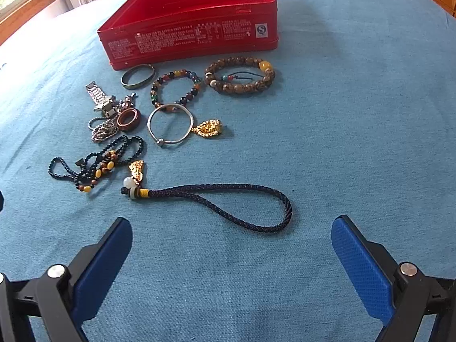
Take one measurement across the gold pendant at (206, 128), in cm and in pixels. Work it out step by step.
Actual size ~ 2.7 cm
Opposite edges: (194, 132), (222, 125)
Size in the image = sqrt((222 - 194)**2 + (132 - 125)**2) = 29 px
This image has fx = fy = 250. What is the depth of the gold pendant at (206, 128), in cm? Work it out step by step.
Depth = focal length * actual size / size in the image = 250 * 2.7 / 29 = 23.3 cm
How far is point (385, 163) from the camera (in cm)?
18.7
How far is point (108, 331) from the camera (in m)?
0.129
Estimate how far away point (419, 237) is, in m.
0.143
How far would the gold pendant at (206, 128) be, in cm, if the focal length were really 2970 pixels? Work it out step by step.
Depth = focal length * actual size / size in the image = 2970 * 2.7 / 29 = 276.5 cm
